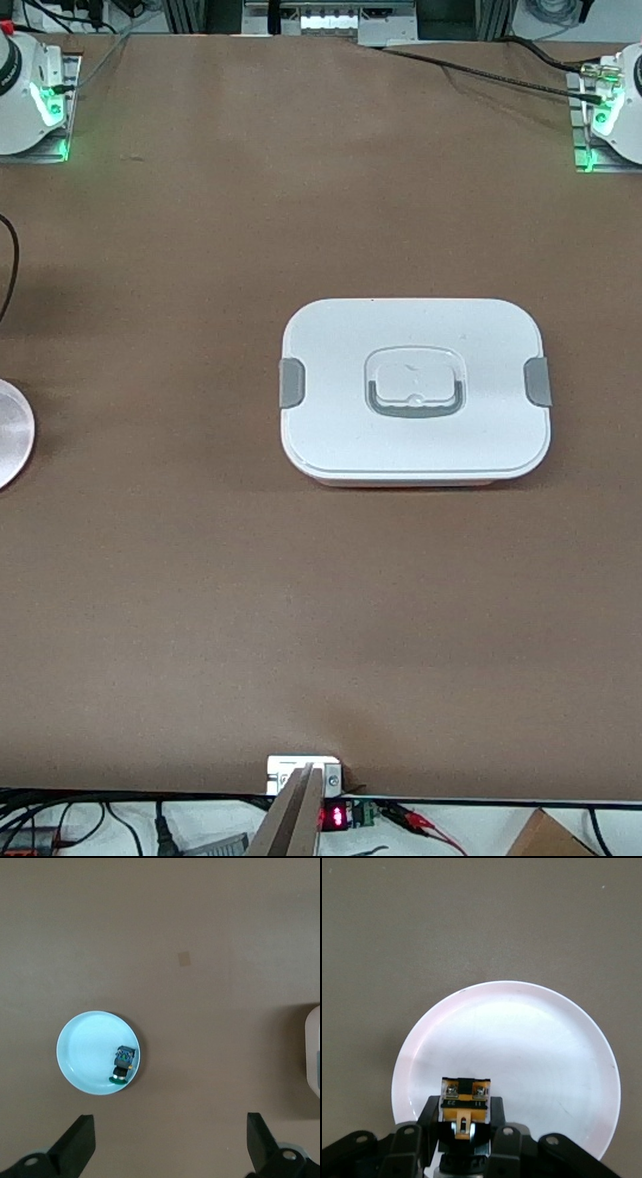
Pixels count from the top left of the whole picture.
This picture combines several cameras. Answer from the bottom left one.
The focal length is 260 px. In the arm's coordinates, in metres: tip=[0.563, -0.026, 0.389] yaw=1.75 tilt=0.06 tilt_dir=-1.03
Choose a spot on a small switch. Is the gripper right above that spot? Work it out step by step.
Small switch: pixel (125, 1061)
Going straight down, the gripper lands at: (194, 1029)
Gap right in the picture ≈ -0.148 m
Gap up in the picture ≈ -0.064 m
Picture right, in the arm's axes = (cos(yaw), sin(yaw)) = (cos(1.75), sin(1.75)) = (-0.178, 0.984)
Picture up, in the arm's axes = (-sin(yaw), cos(yaw)) = (-0.984, -0.178)
Move = gap right × picture right + gap up × picture up = -0.148 × (-0.178, 0.984) + (-0.064) × (-0.984, -0.178) = (0.089, -0.134) m
Goal = tip + move = (0.563, -0.026) + (0.089, -0.134) = (0.652, -0.160) m
Length of the move = √(0.089² + (-0.134)²) = 0.161 m
Lined up (within 0.02 m)? 0.161 ≥ 0.02, so no
